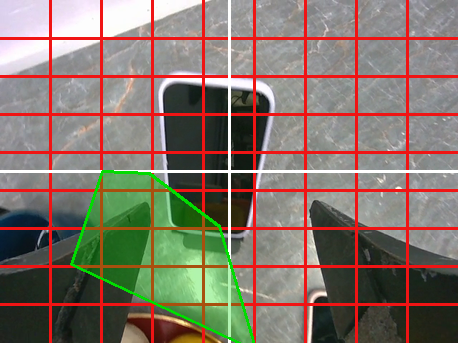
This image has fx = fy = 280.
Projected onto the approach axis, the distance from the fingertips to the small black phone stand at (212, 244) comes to 70 millimetres.
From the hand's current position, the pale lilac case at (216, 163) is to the left.
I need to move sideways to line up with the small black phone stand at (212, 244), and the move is 23 millimetres left.
